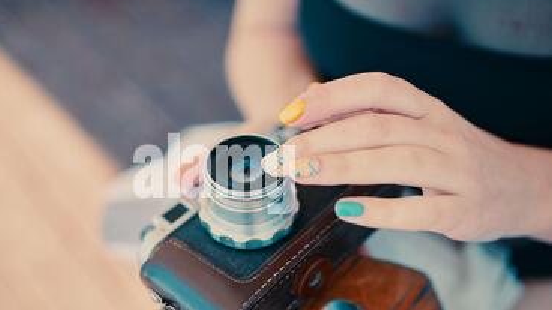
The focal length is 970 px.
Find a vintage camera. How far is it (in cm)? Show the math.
Position in the image: (246, 246)
Edge pixels: (162, 303), (393, 186)
Size in pixels = sqrt((393 - 162)^2 + (303 - 186)^2) = 259 px
Real size ≈ 12.4 cm
Distance = focal length * real size / size in pixels = 970 * 12.4 / 259 = 46.4 cm
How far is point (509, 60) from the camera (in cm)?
52.9
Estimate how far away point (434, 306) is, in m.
0.517
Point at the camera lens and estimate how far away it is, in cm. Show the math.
Position in the image: (246, 195)
Edge pixels: (233, 137), (258, 247)
Size in pixels = sqrt((258 - 233)^2 + (247 - 137)^2) = 113 px
Real size ≈ 5.3 cm
Distance = focal length * real size / size in pixels = 970 * 5.3 / 113 = 45.5 cm
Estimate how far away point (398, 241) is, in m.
0.545
